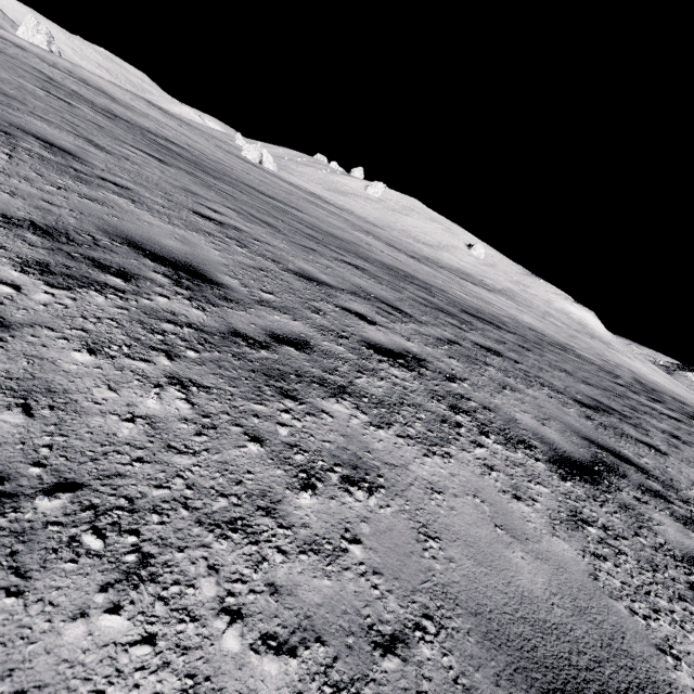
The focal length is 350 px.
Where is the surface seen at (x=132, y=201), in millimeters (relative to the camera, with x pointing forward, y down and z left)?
(4527, -1903, 2794)

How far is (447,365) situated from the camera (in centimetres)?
458

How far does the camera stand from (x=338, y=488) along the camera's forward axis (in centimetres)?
165

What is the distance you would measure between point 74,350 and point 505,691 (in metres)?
2.20

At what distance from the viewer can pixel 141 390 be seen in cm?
160

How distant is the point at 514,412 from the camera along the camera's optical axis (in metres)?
4.12

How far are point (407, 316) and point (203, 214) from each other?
3.99 m

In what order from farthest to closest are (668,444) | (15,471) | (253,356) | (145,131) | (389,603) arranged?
(145,131) → (668,444) → (253,356) → (389,603) → (15,471)

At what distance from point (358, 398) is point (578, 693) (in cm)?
175

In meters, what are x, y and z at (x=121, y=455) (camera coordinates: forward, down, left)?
(1.27, 0.40, 0.82)

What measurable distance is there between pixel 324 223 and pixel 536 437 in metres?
17.3

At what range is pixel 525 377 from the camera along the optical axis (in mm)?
6383

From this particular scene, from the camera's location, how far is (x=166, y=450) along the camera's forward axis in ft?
4.53

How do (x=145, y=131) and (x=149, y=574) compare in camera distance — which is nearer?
(x=149, y=574)

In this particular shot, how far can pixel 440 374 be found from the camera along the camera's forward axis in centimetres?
410

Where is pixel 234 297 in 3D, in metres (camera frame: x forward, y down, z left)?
(3.21, -0.46, 1.04)

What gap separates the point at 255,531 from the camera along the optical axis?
4.12ft

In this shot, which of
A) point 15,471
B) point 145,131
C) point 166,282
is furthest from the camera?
point 145,131

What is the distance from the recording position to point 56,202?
3.22m

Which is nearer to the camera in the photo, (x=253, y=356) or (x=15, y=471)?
(x=15, y=471)

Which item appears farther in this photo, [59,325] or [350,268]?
[350,268]

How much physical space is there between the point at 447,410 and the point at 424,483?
129 centimetres

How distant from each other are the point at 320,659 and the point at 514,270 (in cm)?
8318
